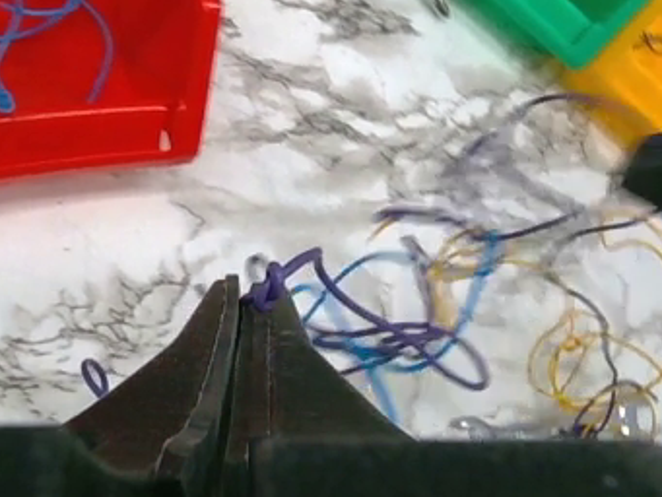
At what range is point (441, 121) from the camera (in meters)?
0.43

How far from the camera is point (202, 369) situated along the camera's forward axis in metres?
0.10

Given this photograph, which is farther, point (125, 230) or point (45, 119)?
point (125, 230)

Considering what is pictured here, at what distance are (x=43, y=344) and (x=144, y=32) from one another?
0.13 m

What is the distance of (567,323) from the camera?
1.451 ft

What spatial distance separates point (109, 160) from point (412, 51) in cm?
21.8

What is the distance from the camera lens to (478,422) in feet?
1.26

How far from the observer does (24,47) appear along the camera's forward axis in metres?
0.31

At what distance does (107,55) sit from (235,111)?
0.216ft

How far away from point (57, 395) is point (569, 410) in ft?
0.90

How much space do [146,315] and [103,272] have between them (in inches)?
0.96

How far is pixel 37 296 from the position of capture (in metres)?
0.28

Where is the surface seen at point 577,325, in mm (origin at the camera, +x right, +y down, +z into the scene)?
(140, 43, 446)

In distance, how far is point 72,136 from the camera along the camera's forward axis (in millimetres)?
269

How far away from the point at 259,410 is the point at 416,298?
0.31 metres

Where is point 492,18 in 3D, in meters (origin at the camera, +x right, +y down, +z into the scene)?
(0.103, -0.147, 0.485)

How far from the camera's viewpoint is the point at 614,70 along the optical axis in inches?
18.58

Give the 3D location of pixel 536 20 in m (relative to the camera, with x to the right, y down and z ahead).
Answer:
(0.123, -0.137, 0.456)

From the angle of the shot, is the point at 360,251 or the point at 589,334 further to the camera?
the point at 589,334

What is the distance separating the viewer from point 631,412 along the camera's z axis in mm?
447

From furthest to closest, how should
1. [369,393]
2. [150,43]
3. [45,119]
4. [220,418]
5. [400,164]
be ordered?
[400,164] > [369,393] > [150,43] > [45,119] > [220,418]

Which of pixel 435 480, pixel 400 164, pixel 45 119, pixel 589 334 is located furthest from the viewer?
pixel 589 334

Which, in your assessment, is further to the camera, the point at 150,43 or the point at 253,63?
the point at 253,63
